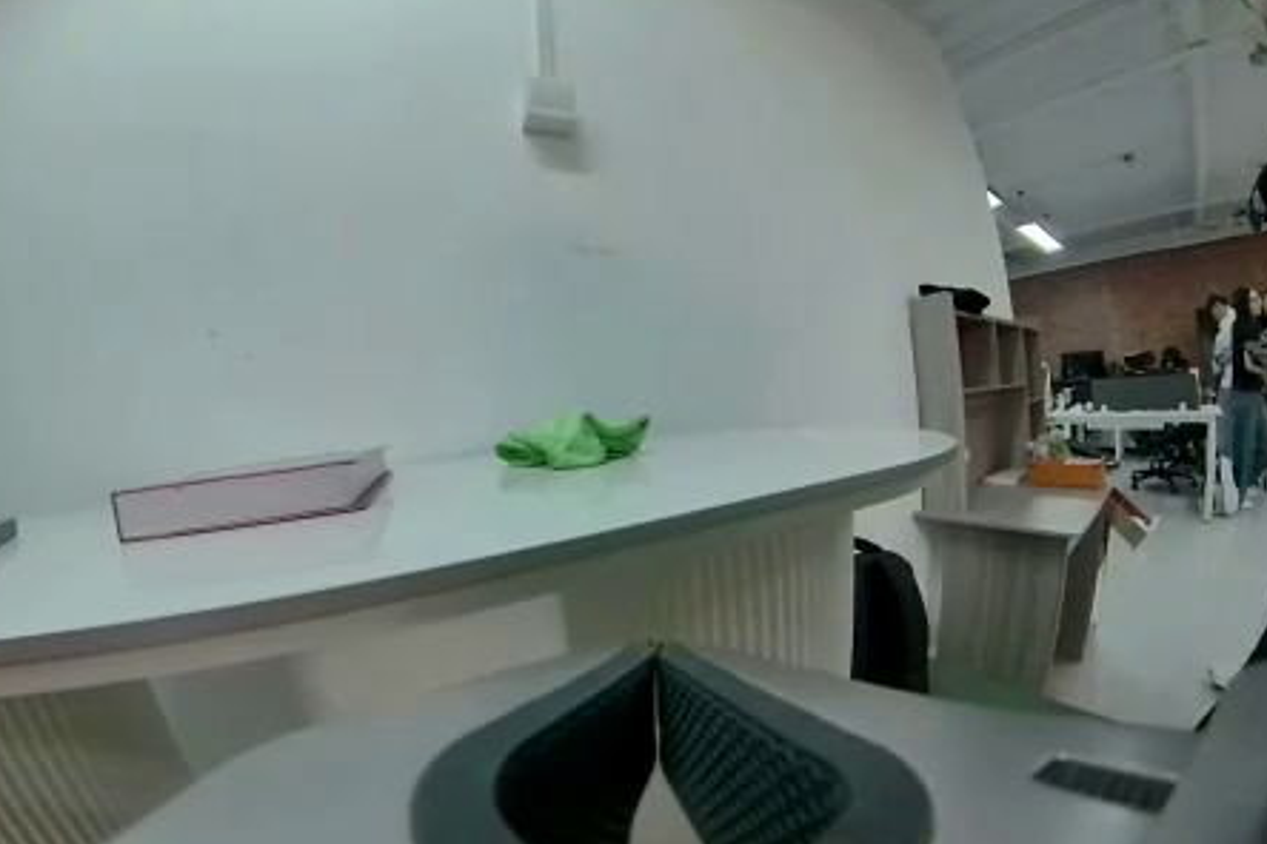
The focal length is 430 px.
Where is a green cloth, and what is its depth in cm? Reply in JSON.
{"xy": [572, 440], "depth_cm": 33.3}
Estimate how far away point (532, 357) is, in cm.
61.9
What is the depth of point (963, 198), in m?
1.27
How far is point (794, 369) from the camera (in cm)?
84.5
